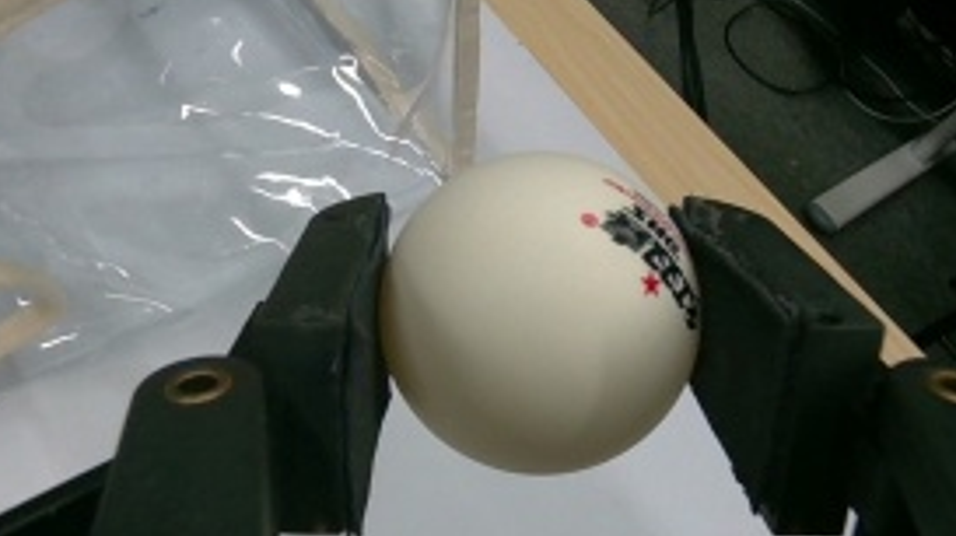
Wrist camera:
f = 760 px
Query: Give me the range from the camera to the white ping-pong ball @ (537, 289). A rough figure will do.
Result: 8 cm.
Query: Does the white ping-pong ball @ (537, 289) fit in 5 cm of space side to side? (yes/no)
Result: Yes.
